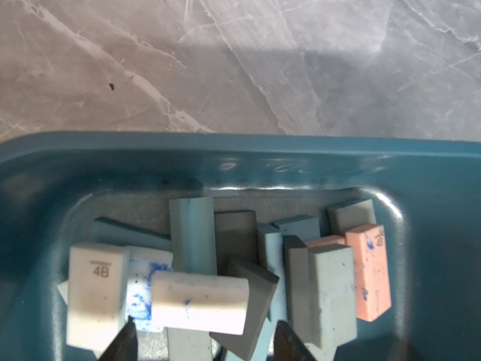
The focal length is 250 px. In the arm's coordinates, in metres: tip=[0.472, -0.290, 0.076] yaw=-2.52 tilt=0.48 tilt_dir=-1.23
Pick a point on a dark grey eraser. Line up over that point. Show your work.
Dark grey eraser: pixel (263, 280)
Where the gripper would land: (202, 313)
Error right in the image: about 0.030 m
Error up in the image: about 0.012 m
Image right, in the arm's axes = (cos(yaw), sin(yaw)) = (cos(-2.52), sin(-2.52)) = (-0.813, -0.582)
Image up, in the arm's axes = (-sin(yaw), cos(yaw)) = (0.582, -0.813)
Move = error right * image right + error up * image up = 0.030 * (-0.813, -0.582) + 0.012 * (0.582, -0.813) = (-0.017, -0.027) m
New position = tip + move = (0.472, -0.290) + (-0.017, -0.027) = (0.455, -0.317) m
Distance to move = sqrt((-0.017)^2 + (-0.027)^2) = 0.032 m
Already lined up (within 0.02 m)? 0.032 >= 0.02, so no
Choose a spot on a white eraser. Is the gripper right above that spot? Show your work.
White eraser: pixel (199, 302)
Where the gripper would land: (202, 313)
Error right in the image: about -0.002 m
Error up in the image: about 0.005 m
Image right, in the arm's axes = (cos(yaw), sin(yaw)) = (cos(-2.52), sin(-2.52)) = (-0.813, -0.582)
Image up, in the arm's axes = (-sin(yaw), cos(yaw)) = (0.582, -0.813)
Move = error right * image right + error up * image up = -0.002 * (-0.813, -0.582) + 0.005 * (0.582, -0.813) = (0.005, -0.003) m
New position = tip + move = (0.472, -0.290) + (0.005, -0.003) = (0.477, -0.293) m
Distance to move = sqrt(0.005^2 + (-0.003)^2) = 0.006 m
Lined up (within 0.02 m)? 0.006 < 0.02, so yes
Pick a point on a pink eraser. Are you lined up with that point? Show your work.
Pink eraser: pixel (366, 236)
Where the gripper would land: (202, 313)
Error right in the image: about 0.087 m
Error up in the image: about 0.030 m
Image right, in the arm's axes = (cos(yaw), sin(yaw)) = (cos(-2.52), sin(-2.52)) = (-0.813, -0.582)
Image up, in the arm's axes = (-sin(yaw), cos(yaw)) = (0.582, -0.813)
Move = error right * image right + error up * image up = 0.087 * (-0.813, -0.582) + 0.030 * (0.582, -0.813) = (-0.053, -0.075) m
New position = tip + move = (0.472, -0.290) + (-0.053, -0.075) = (0.419, -0.365) m
Distance to move = sqrt((-0.053)^2 + (-0.075)^2) = 0.092 m
Lined up (within 0.02 m)? 0.092 >= 0.02, so no
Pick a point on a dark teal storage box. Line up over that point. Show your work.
Dark teal storage box: pixel (464, 351)
Where the gripper would land: (202, 313)
Error right in the image: about 0.142 m
Error up in the image: about -0.029 m
Image right, in the arm's axes = (cos(yaw), sin(yaw)) = (cos(-2.52), sin(-2.52)) = (-0.813, -0.582)
Image up, in the arm's axes = (-sin(yaw), cos(yaw)) = (0.582, -0.813)
Move = error right * image right + error up * image up = 0.142 * (-0.813, -0.582) + (-0.029) * (0.582, -0.813) = (-0.132, -0.059) m
New position = tip + move = (0.472, -0.290) + (-0.132, -0.059) = (0.340, -0.349) m
Distance to move = sqrt((-0.132)^2 + (-0.059)^2) = 0.145 m
Already lined up (within 0.02 m)? 0.145 >= 0.02, so no
